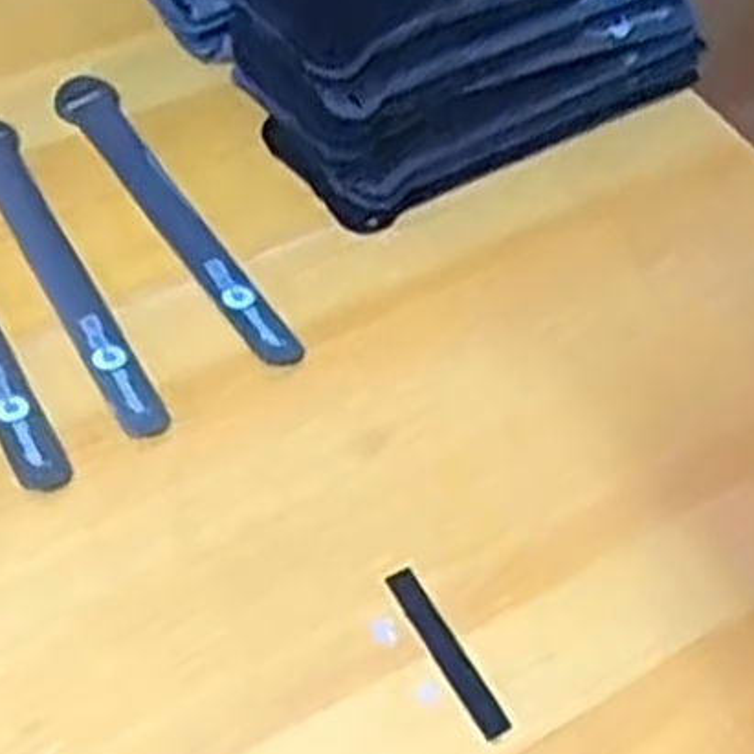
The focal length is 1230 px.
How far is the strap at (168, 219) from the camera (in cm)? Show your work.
Endpoints: (68, 80), (298, 362)
Real size ≈ 15.5 cm
Apparent size = √((298 − 68)² + (362 − 80)²) = 364 px
Depth = focal length × real size ÷ apparent size = 1230 × 15.5 ÷ 364 = 52.4 cm
